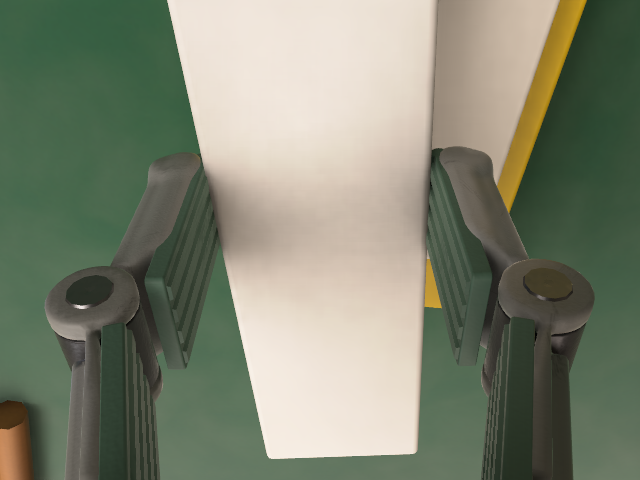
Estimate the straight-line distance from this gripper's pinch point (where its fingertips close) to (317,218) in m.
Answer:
0.005

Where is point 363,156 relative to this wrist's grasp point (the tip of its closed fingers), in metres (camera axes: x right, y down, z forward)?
(0.009, -0.015, -0.005)

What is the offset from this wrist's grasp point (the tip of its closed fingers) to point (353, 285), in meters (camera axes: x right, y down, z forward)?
(0.008, 0.014, 0.018)

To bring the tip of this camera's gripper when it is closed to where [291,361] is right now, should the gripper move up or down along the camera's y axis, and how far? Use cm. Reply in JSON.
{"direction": "down", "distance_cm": 3.7}

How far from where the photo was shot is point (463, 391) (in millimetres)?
343

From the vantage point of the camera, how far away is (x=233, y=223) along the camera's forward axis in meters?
0.14

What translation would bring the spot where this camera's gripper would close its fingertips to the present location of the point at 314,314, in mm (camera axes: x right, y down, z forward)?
(-2, 23, 24)

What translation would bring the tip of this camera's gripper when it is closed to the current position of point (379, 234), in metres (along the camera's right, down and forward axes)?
(0.014, 0.002, 0.008)

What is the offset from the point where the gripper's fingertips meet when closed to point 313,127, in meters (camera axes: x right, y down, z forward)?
(-0.001, -0.020, -0.009)

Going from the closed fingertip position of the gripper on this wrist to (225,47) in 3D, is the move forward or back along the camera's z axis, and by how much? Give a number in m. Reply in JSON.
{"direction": "back", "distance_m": 0.020}

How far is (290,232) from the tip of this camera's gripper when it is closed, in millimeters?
10

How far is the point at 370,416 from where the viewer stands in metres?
0.19

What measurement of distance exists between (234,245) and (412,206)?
4.3cm

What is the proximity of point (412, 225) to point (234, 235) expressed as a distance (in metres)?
0.04

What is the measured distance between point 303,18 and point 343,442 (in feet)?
0.44

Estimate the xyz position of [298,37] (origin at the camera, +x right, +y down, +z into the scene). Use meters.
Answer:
(-0.004, -0.038, 0.115)

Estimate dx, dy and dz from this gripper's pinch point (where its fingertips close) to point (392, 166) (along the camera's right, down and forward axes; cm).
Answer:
(1.6, -1.3, -0.4)

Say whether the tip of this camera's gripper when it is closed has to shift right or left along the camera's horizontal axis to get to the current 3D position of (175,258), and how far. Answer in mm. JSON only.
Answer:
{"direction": "left", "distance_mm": 27}

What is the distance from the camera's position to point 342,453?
0.656 ft

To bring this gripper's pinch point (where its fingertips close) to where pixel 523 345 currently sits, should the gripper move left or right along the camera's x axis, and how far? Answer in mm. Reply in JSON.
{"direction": "right", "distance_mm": 30}
